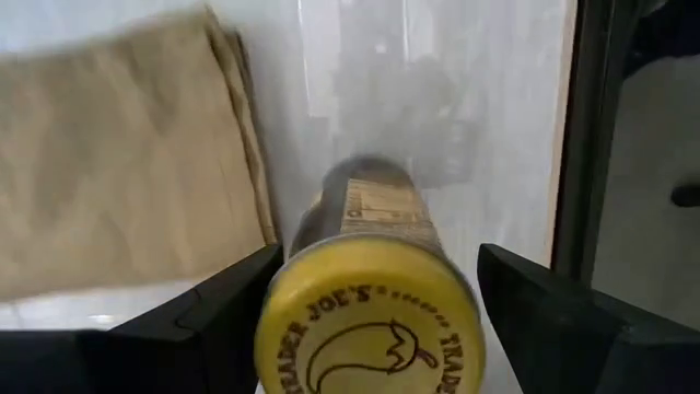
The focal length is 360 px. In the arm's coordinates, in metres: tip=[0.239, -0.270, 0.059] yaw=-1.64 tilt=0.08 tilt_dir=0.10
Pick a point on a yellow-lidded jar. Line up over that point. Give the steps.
Yellow-lidded jar: at (372, 329)
Where the gripper would land: (385, 262)
Gap right in the image ≈ -0.005 m
Gap up in the image ≈ 0.005 m, after correcting for the viewing angle (in raw pixels, the point is below the landing spot)
Image right, in the arm's axes = (cos(yaw), sin(yaw)) = (cos(-1.64), sin(-1.64)) = (-0.069, -0.998)
Image up, in the arm's axes = (-sin(yaw), cos(yaw)) = (0.998, -0.069)
Move = gap right * image right + gap up * image up = -0.005 * (-0.069, -0.998) + 0.005 * (0.998, -0.069) = (0.005, 0.005) m
Goal = tip + move = (0.239, -0.270) + (0.005, 0.005) = (0.244, -0.265) m
Distance to move = sqrt(0.005^2 + 0.005^2) = 0.007 m
Lined up before moving (within 0.02 m)? 0.007 < 0.02, so yes
